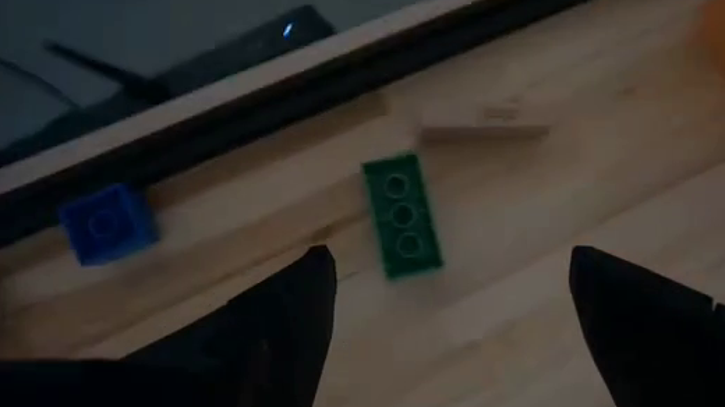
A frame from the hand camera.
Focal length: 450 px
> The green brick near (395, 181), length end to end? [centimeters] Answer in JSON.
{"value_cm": 6.3}
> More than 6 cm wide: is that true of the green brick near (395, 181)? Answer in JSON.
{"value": false}
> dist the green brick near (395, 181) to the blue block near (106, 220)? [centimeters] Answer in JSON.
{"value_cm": 14.8}
